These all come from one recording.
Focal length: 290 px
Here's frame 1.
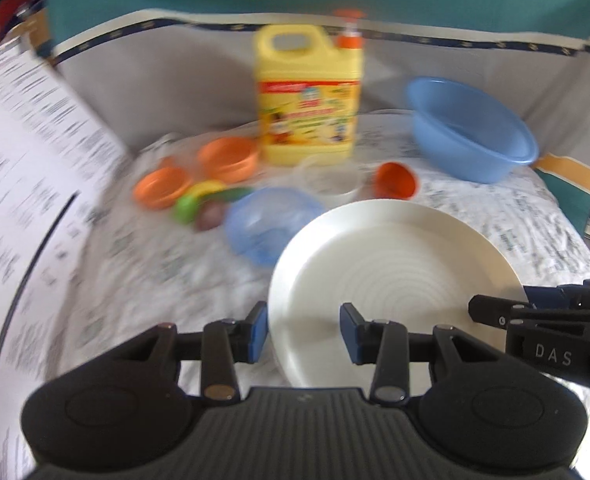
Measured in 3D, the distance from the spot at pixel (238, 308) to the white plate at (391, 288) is 7 inches.
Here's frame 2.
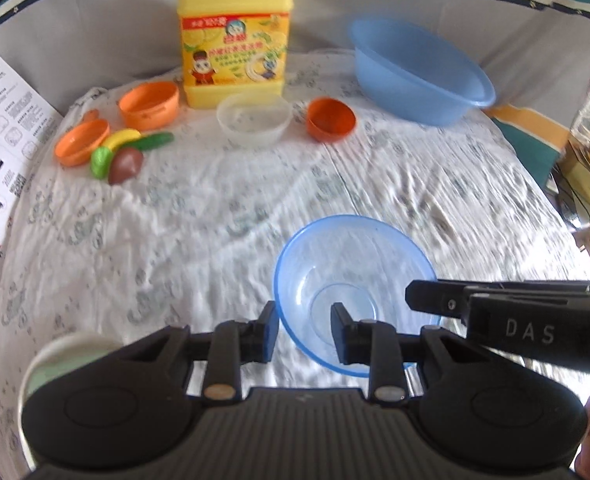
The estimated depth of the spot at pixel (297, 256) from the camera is 6 inches.
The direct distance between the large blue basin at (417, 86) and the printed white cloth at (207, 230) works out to 13 inches.
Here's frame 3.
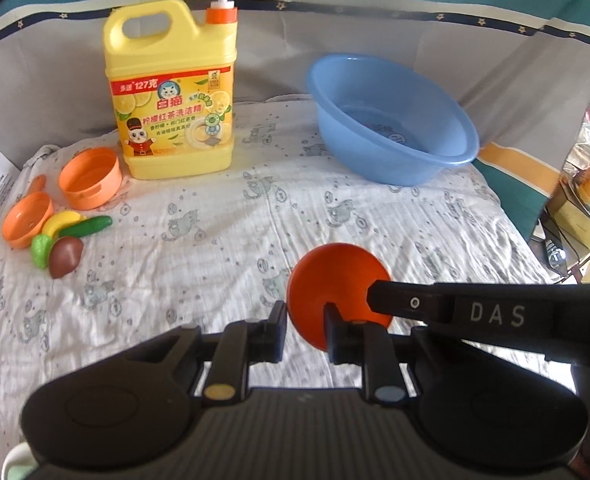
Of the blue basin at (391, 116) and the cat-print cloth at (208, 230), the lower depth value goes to the cat-print cloth.
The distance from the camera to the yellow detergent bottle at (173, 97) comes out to 10 inches.
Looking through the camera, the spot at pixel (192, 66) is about 10 inches away.
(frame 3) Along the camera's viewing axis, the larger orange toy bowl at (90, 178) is 13 inches out.
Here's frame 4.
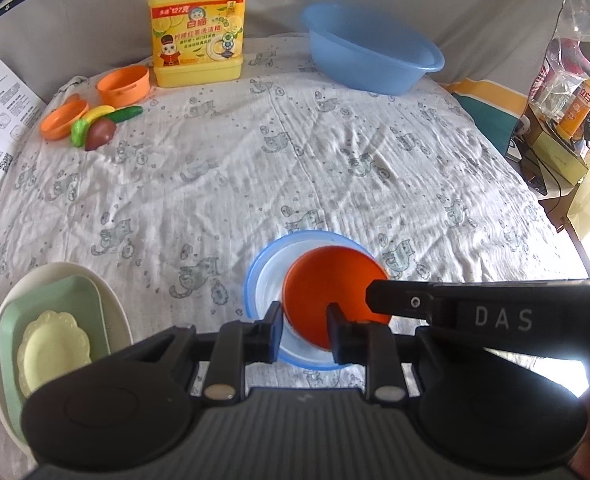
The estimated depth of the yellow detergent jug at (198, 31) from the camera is 13 inches.
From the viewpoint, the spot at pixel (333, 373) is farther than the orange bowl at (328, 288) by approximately 2 inches.
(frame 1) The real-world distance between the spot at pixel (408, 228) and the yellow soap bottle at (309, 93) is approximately 11 inches.
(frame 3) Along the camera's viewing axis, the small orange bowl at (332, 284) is 6 inches out.
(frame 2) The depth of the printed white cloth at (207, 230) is 11 inches.
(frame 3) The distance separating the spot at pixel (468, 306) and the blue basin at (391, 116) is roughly 20 inches.
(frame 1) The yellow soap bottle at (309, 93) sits 15 inches from the camera.
